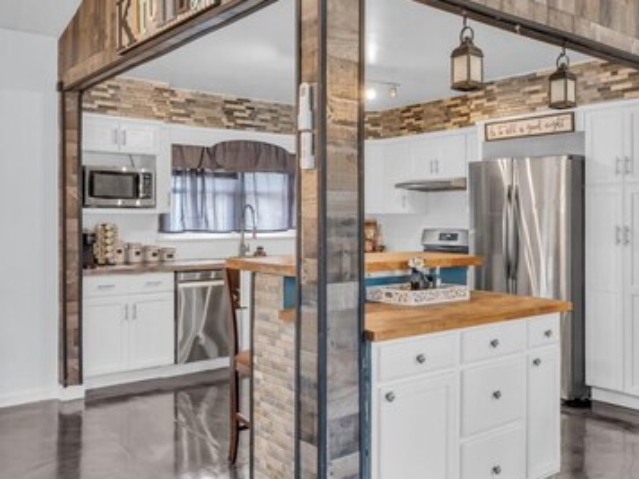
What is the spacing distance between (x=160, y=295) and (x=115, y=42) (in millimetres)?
2196

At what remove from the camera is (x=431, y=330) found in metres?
2.51

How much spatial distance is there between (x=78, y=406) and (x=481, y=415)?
10.6 ft

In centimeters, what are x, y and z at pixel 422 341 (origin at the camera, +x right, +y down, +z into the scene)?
(41, 40, 250)

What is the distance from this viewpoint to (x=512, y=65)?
5257 millimetres

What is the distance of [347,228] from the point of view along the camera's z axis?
91.4 inches

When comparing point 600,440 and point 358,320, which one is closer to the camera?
point 358,320

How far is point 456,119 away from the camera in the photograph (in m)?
6.45

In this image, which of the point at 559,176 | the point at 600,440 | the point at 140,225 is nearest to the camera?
the point at 600,440

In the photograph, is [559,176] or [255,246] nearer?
[559,176]

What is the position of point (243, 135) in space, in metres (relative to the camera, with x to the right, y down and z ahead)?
(-0.79, -1.10, 6.79)

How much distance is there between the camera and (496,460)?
2.79 meters

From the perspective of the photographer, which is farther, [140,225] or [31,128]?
[140,225]

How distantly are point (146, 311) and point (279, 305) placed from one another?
2.77 m

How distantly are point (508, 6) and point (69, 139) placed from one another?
3508 millimetres

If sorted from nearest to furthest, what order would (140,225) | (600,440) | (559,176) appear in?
(600,440)
(559,176)
(140,225)

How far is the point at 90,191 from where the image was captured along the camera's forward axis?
538 centimetres

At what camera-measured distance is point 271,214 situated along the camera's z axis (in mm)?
7073

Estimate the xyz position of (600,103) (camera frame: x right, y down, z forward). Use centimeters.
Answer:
(217, -105, 478)

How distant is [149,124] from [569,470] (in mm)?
4426

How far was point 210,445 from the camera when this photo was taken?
3880 mm

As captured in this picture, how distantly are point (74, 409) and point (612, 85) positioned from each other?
184 inches

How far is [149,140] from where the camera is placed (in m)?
5.86
